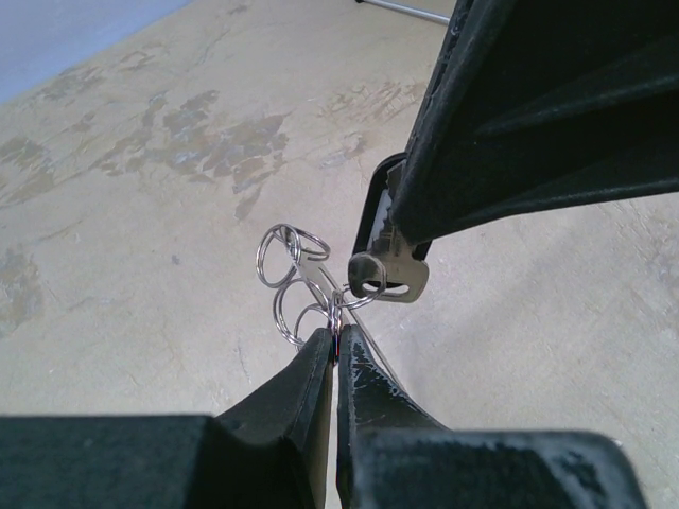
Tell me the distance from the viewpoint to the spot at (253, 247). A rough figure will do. roughly 32 cm
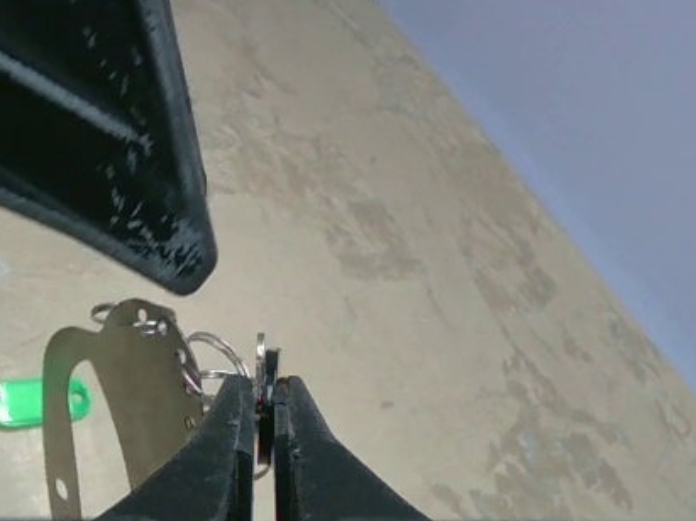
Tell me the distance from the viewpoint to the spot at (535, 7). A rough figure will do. roughly 75 cm
